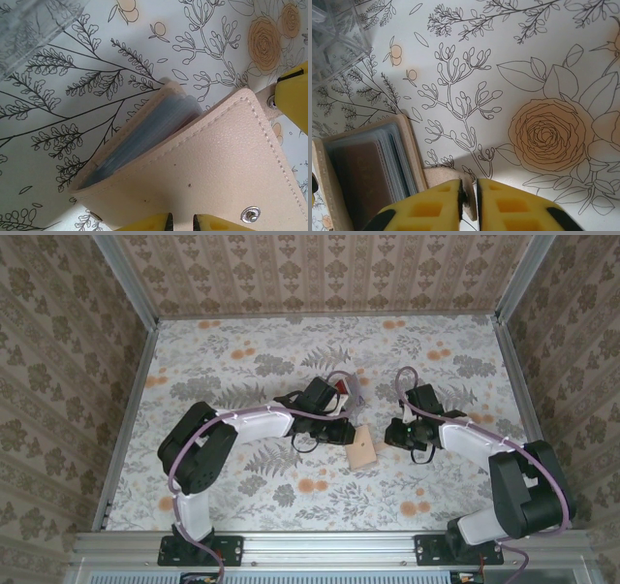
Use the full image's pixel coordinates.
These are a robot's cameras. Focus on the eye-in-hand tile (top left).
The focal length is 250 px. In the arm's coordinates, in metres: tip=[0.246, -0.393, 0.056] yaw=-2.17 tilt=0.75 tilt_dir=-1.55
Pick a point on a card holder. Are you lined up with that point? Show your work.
Card holder: pixel (227, 166)
Going straight down, the gripper lands at: (177, 221)
Gap right in the image ≈ 0.015 m
Gap up in the image ≈ 0.022 m
Image right, in the arm's axes = (cos(yaw), sin(yaw)) = (cos(-2.17), sin(-2.17)) = (-0.564, -0.826)
Image up, in the arm's axes = (-sin(yaw), cos(yaw)) = (0.826, -0.564)
Move = gap right × image right + gap up × image up = 0.015 × (-0.564, -0.826) + 0.022 × (0.826, -0.564) = (0.010, -0.025) m
New position = tip + move = (0.246, -0.393) + (0.010, -0.025) = (0.256, -0.418) m
Distance to move = √(0.010² + (-0.025)²) = 0.027 m
Lined up (within 0.02 m)? 0.027 ≥ 0.02, so no
